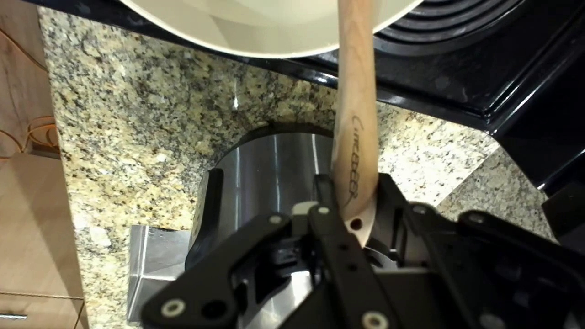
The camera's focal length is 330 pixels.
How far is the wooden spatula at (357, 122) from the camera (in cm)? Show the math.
Real size ≈ 2.0 cm
Edge pixels: (335, 122), (376, 123)
Size in pixels = √((376 - 335)² + (123 - 122)²) = 41 px
Depth = focal length · real size / size in pixels = 330 · 2.0 / 41 = 16.1 cm
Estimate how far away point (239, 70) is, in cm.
39.1
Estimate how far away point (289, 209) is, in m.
0.333
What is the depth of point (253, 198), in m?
0.352
